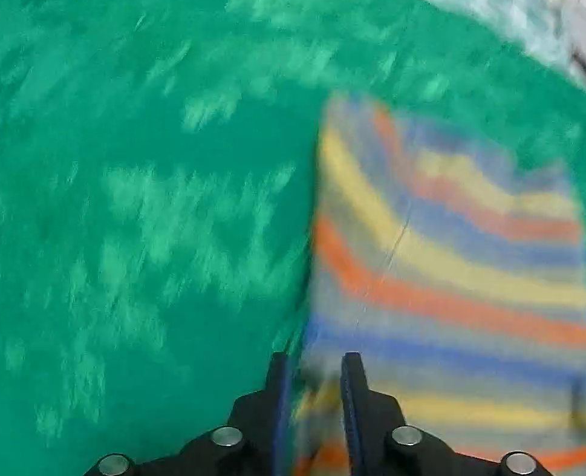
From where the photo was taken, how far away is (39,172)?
0.593ft

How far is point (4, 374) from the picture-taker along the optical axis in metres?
0.12

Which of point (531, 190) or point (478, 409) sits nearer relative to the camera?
point (478, 409)

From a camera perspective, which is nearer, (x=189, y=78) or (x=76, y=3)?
(x=189, y=78)

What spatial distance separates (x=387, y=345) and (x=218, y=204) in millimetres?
112

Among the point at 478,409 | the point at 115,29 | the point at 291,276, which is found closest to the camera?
the point at 478,409

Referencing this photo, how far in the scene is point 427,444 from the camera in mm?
71

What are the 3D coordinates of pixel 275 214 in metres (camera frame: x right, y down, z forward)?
(-0.010, -0.013, 0.203)

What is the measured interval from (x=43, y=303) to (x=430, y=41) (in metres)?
0.55

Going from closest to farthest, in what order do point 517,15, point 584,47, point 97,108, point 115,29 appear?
point 97,108 → point 115,29 → point 517,15 → point 584,47

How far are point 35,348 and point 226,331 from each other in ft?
0.29

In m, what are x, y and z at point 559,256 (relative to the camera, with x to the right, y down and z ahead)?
(0.167, 0.009, 0.192)

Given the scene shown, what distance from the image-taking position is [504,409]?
0.14 metres

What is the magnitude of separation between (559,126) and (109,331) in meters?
0.58

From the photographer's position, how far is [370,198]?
0.20 metres

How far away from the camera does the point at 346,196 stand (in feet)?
0.63

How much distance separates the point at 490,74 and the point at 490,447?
50.4 cm

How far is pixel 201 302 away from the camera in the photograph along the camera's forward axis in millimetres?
165

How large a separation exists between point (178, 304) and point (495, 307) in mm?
156

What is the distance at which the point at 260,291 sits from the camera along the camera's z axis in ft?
0.57

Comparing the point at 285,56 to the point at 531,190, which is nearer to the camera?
the point at 531,190

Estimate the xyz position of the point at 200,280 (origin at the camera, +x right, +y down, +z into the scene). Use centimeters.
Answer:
(-4.3, 1.9, 17.0)

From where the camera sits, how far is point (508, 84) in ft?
1.49
